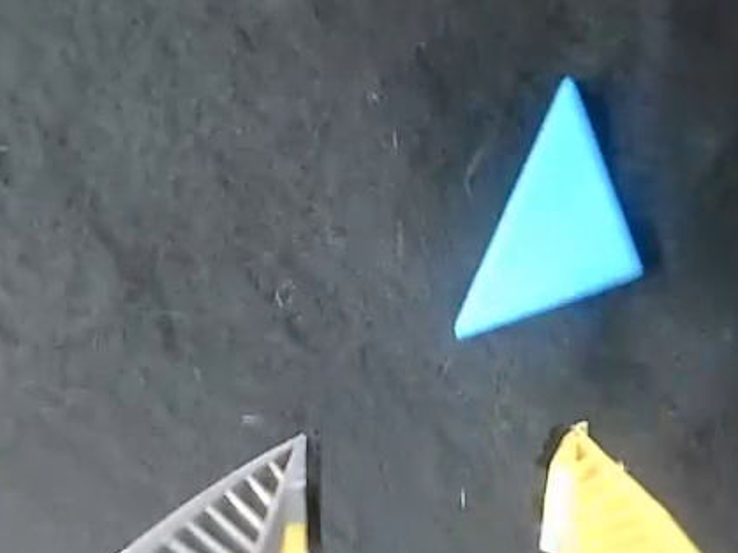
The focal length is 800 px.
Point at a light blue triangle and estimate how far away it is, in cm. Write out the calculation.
Position in the image: (555, 221)
Edges: (507, 204), (642, 264)
Apparent span = √((642 − 507)² + (264 − 204)²) = 148 px
True span ≈ 2.7 cm
Distance = focal length × true span ÷ apparent span = 800 × 2.7 ÷ 148 = 14.6 cm
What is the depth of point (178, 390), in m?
0.200
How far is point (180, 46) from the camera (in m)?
0.169
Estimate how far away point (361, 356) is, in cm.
17.7
